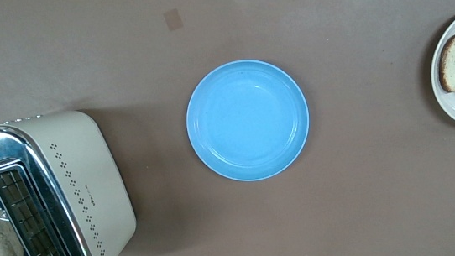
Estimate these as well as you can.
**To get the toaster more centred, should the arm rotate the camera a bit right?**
no

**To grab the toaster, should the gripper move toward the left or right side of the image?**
left

